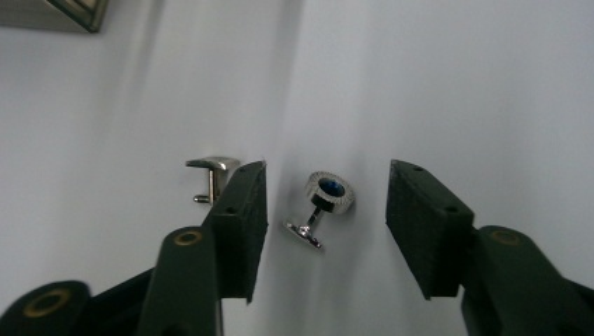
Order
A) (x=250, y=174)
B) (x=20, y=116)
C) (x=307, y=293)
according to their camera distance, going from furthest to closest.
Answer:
(x=20, y=116), (x=307, y=293), (x=250, y=174)

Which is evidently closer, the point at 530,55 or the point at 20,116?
the point at 530,55

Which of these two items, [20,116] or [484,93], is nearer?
[484,93]

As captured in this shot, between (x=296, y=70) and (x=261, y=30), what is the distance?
0.03m

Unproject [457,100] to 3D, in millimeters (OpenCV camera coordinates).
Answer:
(65, -28, 124)

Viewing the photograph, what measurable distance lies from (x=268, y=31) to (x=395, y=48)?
0.06 meters

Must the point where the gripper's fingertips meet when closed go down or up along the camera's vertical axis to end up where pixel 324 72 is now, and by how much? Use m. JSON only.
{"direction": "up", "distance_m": 0.049}

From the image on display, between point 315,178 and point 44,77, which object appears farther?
point 44,77

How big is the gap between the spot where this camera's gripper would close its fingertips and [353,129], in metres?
0.03

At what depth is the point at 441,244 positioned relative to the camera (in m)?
0.07

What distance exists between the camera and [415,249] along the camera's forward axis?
0.08m

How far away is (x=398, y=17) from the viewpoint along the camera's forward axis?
5.20 inches

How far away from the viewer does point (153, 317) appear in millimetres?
47

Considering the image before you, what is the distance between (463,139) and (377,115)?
0.115 feet

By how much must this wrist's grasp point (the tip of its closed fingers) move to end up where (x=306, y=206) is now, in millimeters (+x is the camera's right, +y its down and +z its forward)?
(-6, 8, 11)

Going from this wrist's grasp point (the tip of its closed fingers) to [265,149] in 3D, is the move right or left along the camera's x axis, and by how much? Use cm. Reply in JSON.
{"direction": "left", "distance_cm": 2.3}

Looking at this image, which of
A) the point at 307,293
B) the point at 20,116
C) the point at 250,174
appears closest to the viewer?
the point at 250,174

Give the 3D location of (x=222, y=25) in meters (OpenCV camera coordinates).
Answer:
(-0.035, -0.067, 0.142)

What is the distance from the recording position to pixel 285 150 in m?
0.13

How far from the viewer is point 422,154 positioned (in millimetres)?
122

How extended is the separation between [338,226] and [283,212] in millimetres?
23

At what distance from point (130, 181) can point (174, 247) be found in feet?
0.29

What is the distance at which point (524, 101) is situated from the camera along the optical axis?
0.12 metres

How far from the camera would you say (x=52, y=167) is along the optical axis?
0.14 m

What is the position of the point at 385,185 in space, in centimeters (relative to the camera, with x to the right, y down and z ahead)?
(3.6, 0.7, 12.2)

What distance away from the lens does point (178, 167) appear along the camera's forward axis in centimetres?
13.4
